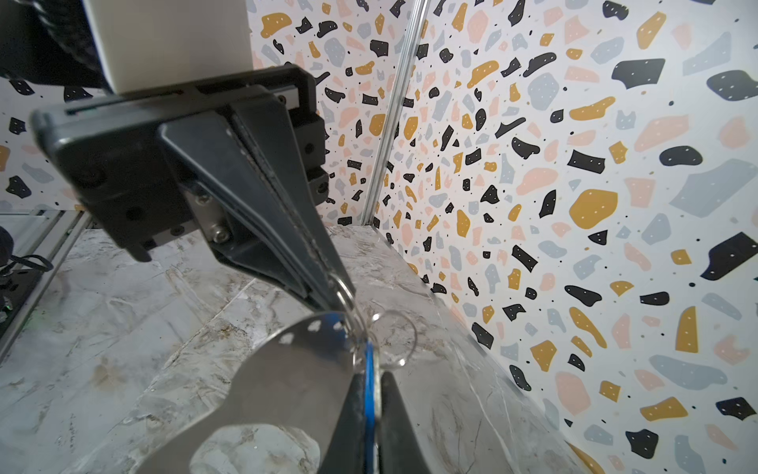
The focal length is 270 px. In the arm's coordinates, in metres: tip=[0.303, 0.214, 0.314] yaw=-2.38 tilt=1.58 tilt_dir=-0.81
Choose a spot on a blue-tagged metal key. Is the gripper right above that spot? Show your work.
Blue-tagged metal key: pixel (370, 370)
Going straight down, the gripper lands at: (369, 385)
Error right in the image ≈ -0.003 m
Error up in the image ≈ -0.003 m
Image right, in the arm's axes = (cos(yaw), sin(yaw)) = (cos(-2.38), sin(-2.38)) = (-0.724, -0.690)
Image up, in the arm's axes = (-sin(yaw), cos(yaw)) = (0.690, -0.724)
Move = error right · image right + error up · image up = -0.003 · (-0.724, -0.690) + (-0.003) · (0.690, -0.724) = (0.000, 0.004) m
Target = tip + move = (0.303, 0.214) + (0.000, 0.004) = (0.303, 0.218) m
Distance to move = √(0.000² + 0.004²) = 0.004 m
Lined up (within 0.02 m)? 0.004 < 0.02, so yes
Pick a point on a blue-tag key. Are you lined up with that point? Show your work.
Blue-tag key: pixel (372, 394)
Going straight down, the gripper lands at: (369, 385)
Error right in the image ≈ -0.003 m
Error up in the image ≈ -0.011 m
Image right, in the arm's axes = (cos(yaw), sin(yaw)) = (cos(-2.38), sin(-2.38)) = (-0.724, -0.690)
Image up, in the arm's axes = (-sin(yaw), cos(yaw)) = (0.690, -0.724)
Move = error right · image right + error up · image up = -0.003 · (-0.724, -0.690) + (-0.011) · (0.690, -0.724) = (-0.005, 0.010) m
Target = tip + move = (0.303, 0.214) + (-0.005, 0.010) = (0.298, 0.224) m
Distance to move = √((-0.005)² + 0.010²) = 0.011 m
Lined up (within 0.02 m)? 0.011 < 0.02, so yes
